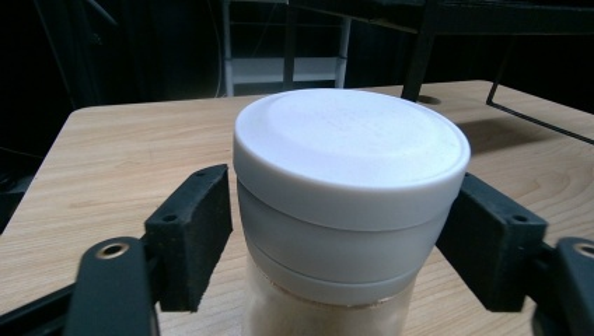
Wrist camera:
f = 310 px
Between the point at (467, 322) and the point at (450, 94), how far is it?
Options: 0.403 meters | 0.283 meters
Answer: 0.403 meters
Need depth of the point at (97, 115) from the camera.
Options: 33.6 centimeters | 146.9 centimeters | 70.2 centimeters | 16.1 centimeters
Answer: 33.6 centimeters
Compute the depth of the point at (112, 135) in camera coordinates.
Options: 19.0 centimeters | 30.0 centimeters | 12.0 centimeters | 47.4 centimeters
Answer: 30.0 centimeters
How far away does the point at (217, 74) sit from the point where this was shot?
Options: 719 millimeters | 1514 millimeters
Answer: 1514 millimeters
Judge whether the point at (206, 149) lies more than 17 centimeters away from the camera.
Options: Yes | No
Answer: Yes
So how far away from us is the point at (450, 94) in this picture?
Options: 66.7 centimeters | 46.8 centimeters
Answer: 46.8 centimeters
